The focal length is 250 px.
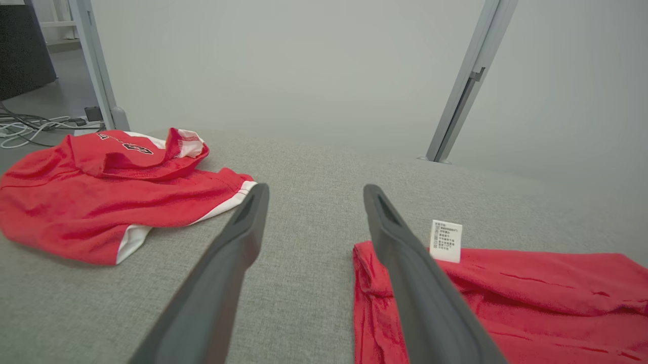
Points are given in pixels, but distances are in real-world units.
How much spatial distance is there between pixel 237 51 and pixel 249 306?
2.108ft

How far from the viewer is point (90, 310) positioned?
16.3 centimetres

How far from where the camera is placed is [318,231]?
0.243m

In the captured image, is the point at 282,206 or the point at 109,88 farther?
the point at 109,88

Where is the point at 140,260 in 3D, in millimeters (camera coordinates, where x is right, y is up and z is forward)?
(-151, -70, 199)

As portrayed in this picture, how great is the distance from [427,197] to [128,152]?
35.3cm

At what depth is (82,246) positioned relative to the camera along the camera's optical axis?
0.181m

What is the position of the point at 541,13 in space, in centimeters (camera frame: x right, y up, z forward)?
(48.2, 36.0, 50.8)

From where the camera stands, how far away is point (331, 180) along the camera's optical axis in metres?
0.324

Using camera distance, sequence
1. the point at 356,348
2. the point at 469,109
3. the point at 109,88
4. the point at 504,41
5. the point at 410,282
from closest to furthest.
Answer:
the point at 410,282 → the point at 356,348 → the point at 504,41 → the point at 469,109 → the point at 109,88

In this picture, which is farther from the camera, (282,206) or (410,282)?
(282,206)

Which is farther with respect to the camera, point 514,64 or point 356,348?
point 514,64

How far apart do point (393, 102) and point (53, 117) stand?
1.604m

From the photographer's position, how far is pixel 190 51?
0.646 m

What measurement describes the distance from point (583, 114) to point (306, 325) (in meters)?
0.857

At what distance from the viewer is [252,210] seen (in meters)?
0.086

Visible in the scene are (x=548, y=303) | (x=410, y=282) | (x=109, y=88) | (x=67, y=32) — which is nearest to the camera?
(x=410, y=282)

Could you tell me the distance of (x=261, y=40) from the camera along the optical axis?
612 mm

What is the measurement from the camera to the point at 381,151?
0.726m

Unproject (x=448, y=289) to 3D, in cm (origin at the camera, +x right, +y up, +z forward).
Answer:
(3.1, -2.9, 6.1)

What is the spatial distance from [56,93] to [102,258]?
1.973 m

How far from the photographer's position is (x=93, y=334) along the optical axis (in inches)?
5.97

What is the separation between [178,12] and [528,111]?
3.059 ft
